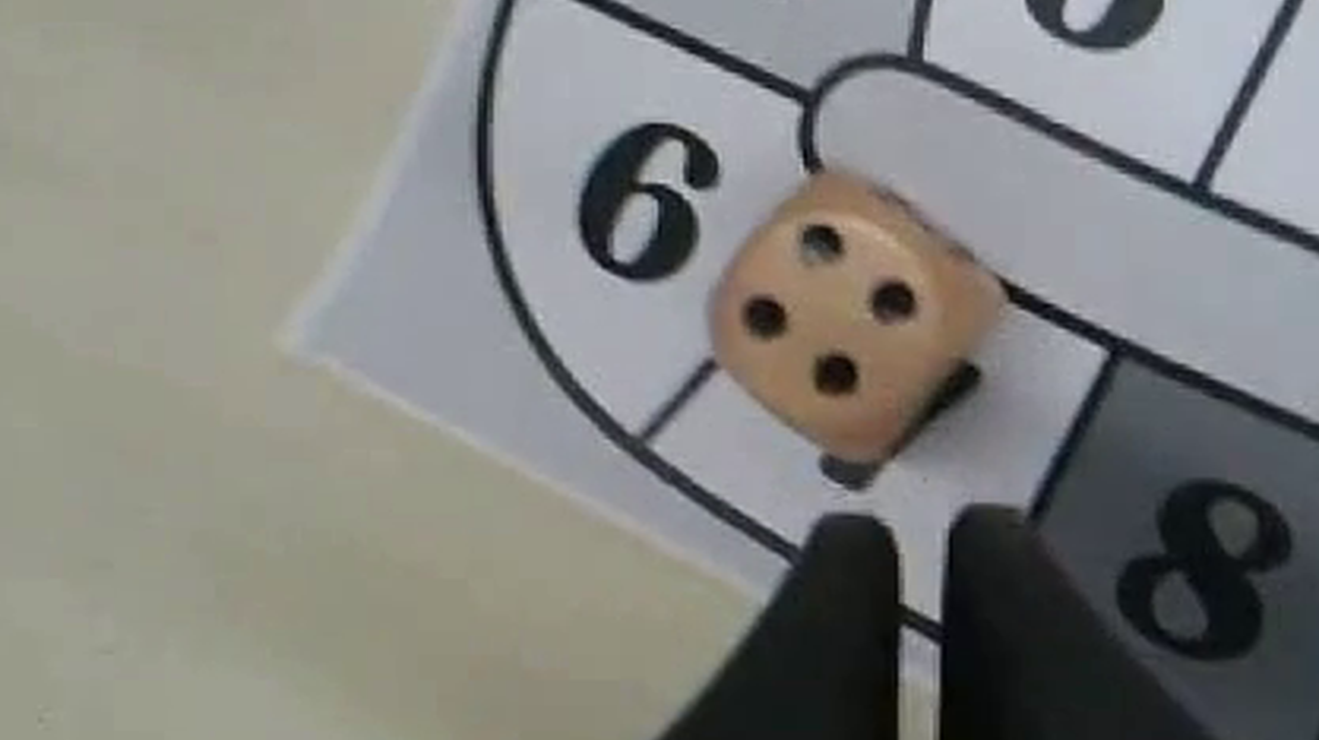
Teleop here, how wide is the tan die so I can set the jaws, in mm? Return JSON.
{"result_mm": 30}
